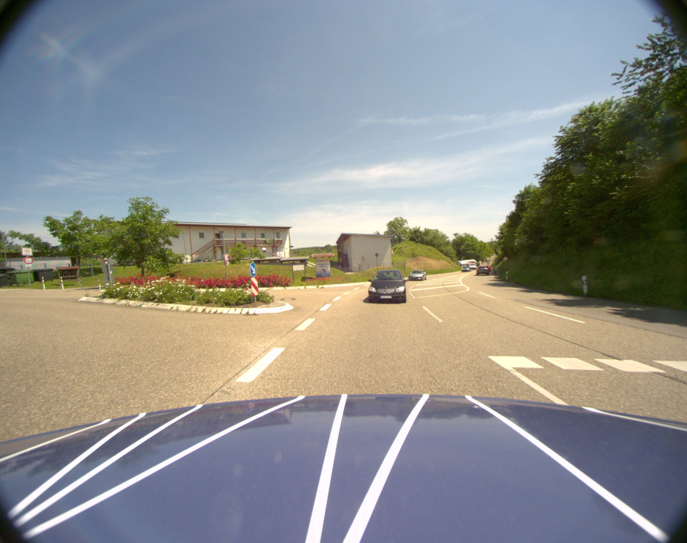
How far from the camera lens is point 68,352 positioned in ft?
16.8

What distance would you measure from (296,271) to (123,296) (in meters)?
13.8

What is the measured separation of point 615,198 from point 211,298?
72.1ft

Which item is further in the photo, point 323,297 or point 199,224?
point 199,224

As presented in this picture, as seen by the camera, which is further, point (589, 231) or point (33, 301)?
point (589, 231)

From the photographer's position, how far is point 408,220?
77.2m

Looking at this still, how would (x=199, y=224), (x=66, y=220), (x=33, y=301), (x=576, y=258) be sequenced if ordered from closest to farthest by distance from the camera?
(x=33, y=301), (x=576, y=258), (x=66, y=220), (x=199, y=224)

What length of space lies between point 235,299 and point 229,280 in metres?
10.4

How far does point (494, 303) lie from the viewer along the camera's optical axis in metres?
9.93

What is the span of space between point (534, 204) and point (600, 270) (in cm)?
1740

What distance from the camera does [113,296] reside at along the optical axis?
39.2 feet

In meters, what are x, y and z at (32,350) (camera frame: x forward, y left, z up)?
(5.22, 6.76, -1.66)

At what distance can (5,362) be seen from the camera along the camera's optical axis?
452 cm

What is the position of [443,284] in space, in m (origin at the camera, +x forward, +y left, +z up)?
(18.86, -7.67, -0.84)

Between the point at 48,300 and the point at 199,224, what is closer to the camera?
the point at 48,300

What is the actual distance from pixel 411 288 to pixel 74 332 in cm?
1605

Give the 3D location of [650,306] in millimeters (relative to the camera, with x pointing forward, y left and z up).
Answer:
(8183, -10370, -1109)

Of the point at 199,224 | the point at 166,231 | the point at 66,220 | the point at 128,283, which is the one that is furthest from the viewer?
the point at 199,224

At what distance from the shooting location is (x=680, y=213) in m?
10.7

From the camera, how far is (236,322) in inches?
313

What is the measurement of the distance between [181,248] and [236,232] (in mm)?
8937

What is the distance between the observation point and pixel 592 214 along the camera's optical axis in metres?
15.7

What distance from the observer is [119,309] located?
1059 cm
